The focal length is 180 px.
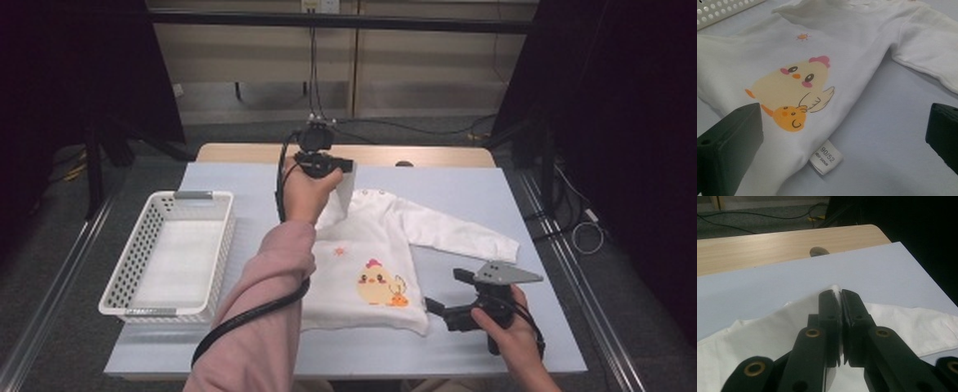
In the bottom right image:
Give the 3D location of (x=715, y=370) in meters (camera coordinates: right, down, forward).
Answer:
(-0.129, 0.087, 0.196)

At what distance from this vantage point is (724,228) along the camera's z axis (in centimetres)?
117.8

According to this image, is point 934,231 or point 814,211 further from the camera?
point 814,211

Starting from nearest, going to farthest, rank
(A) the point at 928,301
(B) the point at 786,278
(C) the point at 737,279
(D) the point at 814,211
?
(C) the point at 737,279
(B) the point at 786,278
(A) the point at 928,301
(D) the point at 814,211

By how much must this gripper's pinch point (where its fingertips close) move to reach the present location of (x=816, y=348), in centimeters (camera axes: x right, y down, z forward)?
(-0.9, 1.2, -5.1)

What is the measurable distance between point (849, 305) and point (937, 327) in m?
0.356

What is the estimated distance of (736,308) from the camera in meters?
0.254

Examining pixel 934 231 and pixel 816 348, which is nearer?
pixel 816 348

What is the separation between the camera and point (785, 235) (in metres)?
0.403

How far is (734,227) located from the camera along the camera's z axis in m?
1.214

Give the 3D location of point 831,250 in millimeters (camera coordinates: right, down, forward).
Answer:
(8, -105, 428)

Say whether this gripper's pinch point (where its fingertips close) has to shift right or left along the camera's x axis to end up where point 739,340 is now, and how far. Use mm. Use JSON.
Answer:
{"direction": "left", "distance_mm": 118}

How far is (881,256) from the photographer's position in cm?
44.4

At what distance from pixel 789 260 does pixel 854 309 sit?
30.4 centimetres

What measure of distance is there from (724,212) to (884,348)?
1.540m

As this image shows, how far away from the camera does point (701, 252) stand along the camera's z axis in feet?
1.014

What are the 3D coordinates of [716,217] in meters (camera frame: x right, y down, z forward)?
(-0.783, -0.536, 1.203)

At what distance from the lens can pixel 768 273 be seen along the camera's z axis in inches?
12.01

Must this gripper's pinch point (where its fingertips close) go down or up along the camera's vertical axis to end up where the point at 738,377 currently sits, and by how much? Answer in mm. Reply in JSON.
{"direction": "down", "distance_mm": 18}

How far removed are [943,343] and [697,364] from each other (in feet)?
1.332

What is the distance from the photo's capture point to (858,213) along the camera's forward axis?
4.395 ft

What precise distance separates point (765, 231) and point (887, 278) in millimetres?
1151

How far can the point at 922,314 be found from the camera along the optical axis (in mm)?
376

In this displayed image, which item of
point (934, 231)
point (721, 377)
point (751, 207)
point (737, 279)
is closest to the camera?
point (721, 377)

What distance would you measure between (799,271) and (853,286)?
0.368 feet

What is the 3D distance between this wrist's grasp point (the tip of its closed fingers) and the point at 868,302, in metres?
0.245
